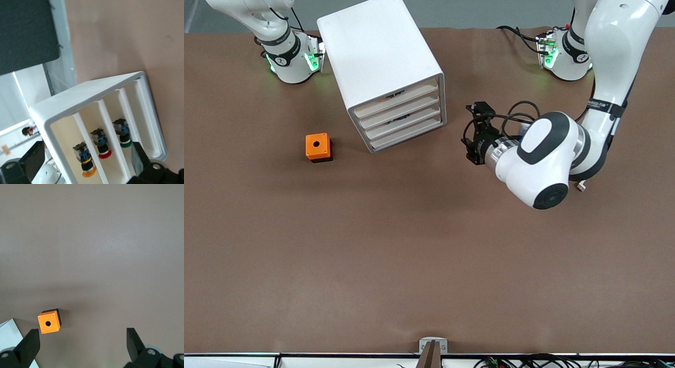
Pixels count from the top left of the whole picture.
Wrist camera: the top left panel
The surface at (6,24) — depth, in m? Approximately 2.313 m.
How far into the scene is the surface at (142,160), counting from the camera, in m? That's 0.113 m.
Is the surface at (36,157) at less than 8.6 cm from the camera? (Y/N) N
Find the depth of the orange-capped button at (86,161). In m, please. I'd estimate 0.358 m.
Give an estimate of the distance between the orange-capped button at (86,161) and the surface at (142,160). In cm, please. About 27.6 cm apart.
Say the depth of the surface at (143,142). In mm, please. I'd estimate 483 mm.
